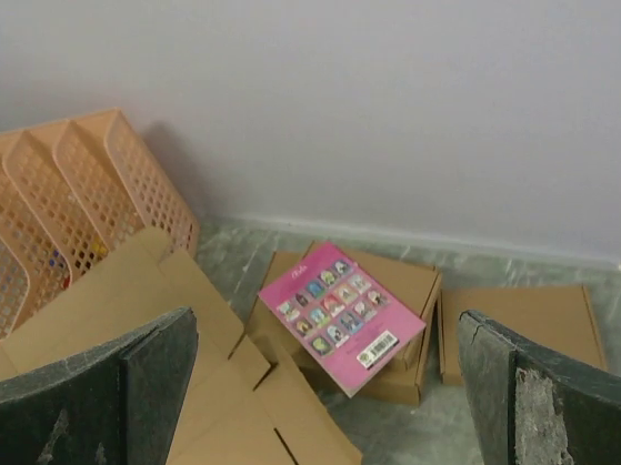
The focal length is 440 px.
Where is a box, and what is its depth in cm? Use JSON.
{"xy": [550, 315], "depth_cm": 58.2}
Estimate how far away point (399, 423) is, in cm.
57.3
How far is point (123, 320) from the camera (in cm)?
64.5
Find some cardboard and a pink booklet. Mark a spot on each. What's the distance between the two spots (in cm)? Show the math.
Cardboard: pixel (394, 385), depth ≈ 55.2 cm
Pink booklet: pixel (352, 326), depth ≈ 55.4 cm
Offset across the image ≈ 9.1 cm
Depth offset = 55.4 − 55.2 = 0.2 cm
Distance = √(offset across the image² + depth offset²) = √(9.1² + 0.2²) = 9.1 cm
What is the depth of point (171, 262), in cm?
64.0
